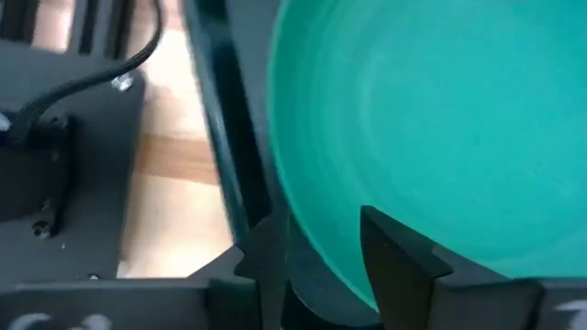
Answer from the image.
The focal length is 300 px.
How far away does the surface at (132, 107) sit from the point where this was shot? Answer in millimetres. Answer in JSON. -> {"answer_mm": 170}
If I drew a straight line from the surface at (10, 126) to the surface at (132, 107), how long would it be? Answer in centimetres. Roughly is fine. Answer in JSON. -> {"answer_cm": 5}
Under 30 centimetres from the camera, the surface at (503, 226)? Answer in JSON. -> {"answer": true}
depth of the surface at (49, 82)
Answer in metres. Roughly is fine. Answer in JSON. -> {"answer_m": 0.17}
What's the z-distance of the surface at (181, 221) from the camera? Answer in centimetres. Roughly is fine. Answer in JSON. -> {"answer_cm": 18}
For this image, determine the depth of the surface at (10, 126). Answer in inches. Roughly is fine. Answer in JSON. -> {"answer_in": 5}
